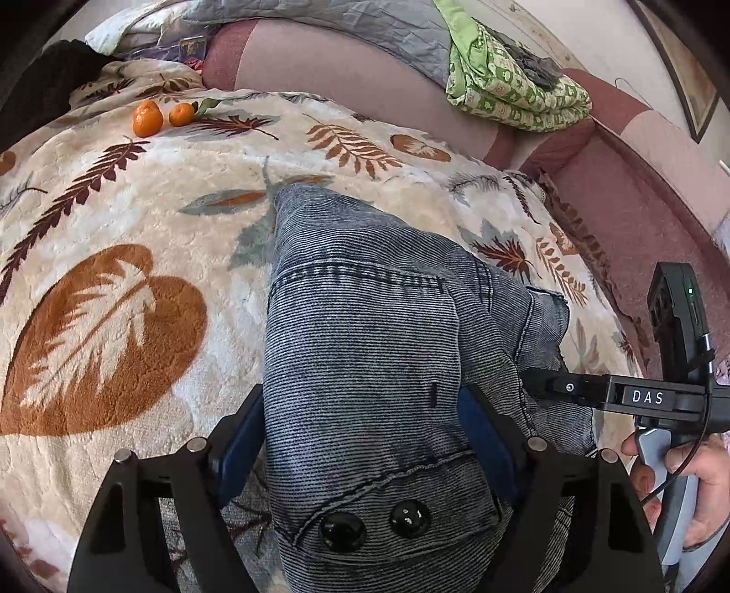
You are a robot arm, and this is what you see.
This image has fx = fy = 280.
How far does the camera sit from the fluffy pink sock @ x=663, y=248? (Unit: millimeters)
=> I don't see a fluffy pink sock.
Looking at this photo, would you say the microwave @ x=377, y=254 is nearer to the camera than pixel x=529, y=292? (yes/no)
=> There isn't a microwave in this view.
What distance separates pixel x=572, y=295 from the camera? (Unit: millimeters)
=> roughly 345 mm
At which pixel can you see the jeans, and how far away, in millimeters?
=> x=365, y=328, 104 mm
